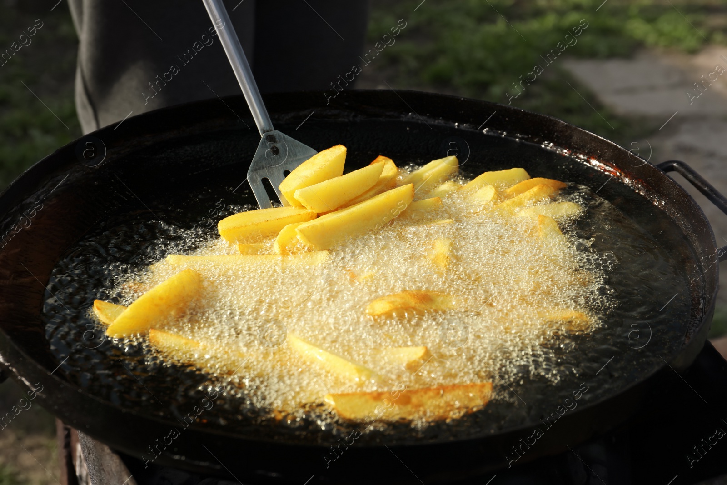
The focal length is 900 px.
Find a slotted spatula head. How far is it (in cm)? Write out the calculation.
Pixel: (275, 164)
Edges: (256, 198), (290, 137)
Span in the image = √((290 − 256)² + (198 − 137)²) = 70 px
Real span ≈ 5.9 cm
Depth = focal length × real span / span in the image = 900 × 5.9 / 70 = 75.9 cm
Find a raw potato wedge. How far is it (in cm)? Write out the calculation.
Pixel: (413, 403)
Edges: (327, 403), (490, 396)
Span in the image = √((490 − 327)² + (403 − 396)²) = 163 px
Real span ≈ 10.1 cm
Depth = focal length × real span / span in the image = 900 × 10.1 / 163 = 55.8 cm
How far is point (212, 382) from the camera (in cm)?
58.0
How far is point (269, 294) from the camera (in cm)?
63.9
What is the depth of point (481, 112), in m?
0.84
